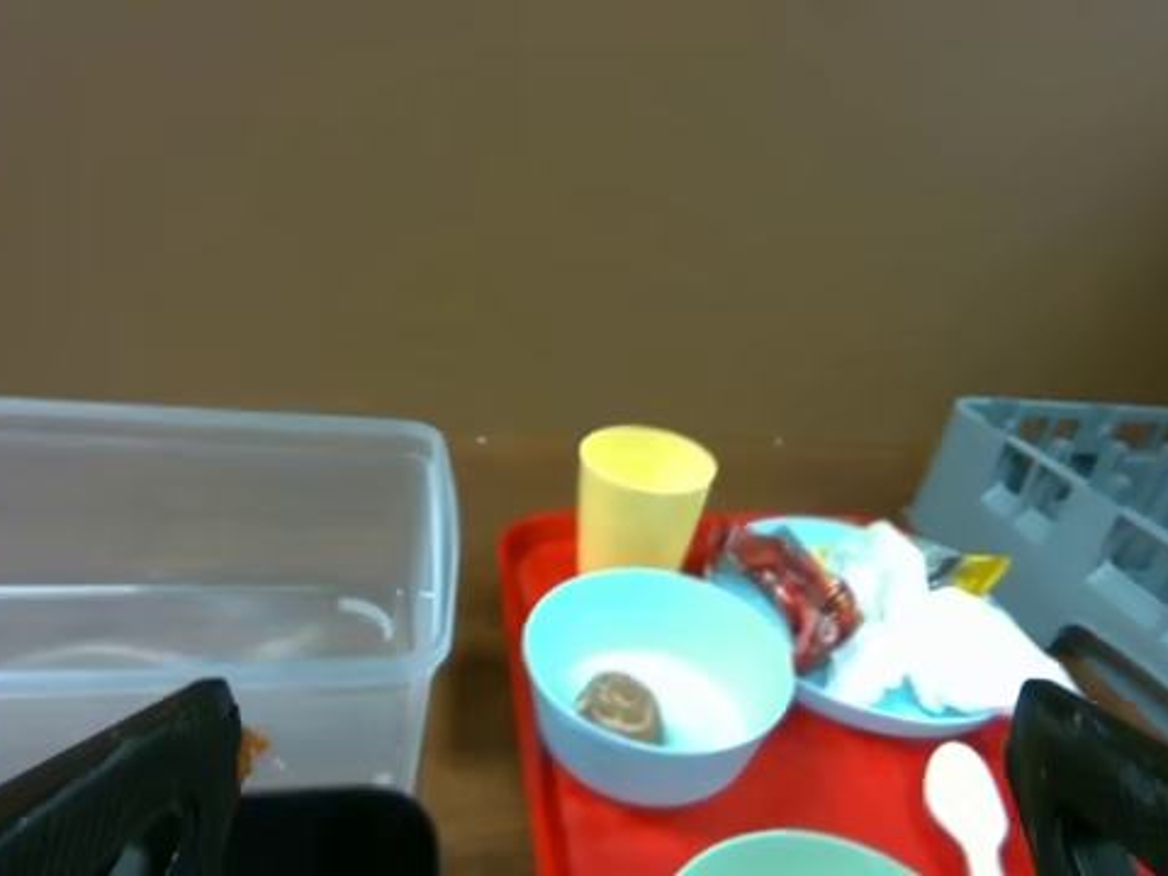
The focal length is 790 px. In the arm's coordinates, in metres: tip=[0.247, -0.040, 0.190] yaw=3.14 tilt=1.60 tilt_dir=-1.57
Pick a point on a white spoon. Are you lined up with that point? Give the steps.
White spoon: pixel (962, 799)
Going straight down, the gripper lands: below the image
Offset right in the image ≈ 0.178 m
Offset up in the image ≈ 0.176 m
Image right, in the arm's axes = (cos(yaw), sin(yaw)) = (cos(3.14), sin(3.14)) = (-1.000, 0.002)
Image up, in the arm's axes = (-sin(yaw), cos(yaw)) = (-0.002, -1.000)
Move = offset right · image right + offset up · image up = 0.178 · (-1.000, 0.002) + 0.176 · (-0.002, -1.000) = (-0.178, -0.176) m
Goal = tip + move = (0.247, -0.040) + (-0.178, -0.176) = (0.069, -0.216) m
Length of the move = √((-0.178)² + (-0.176)²) = 0.250 m
Lined up (within 0.02 m)? 0.250 ≥ 0.02, so no
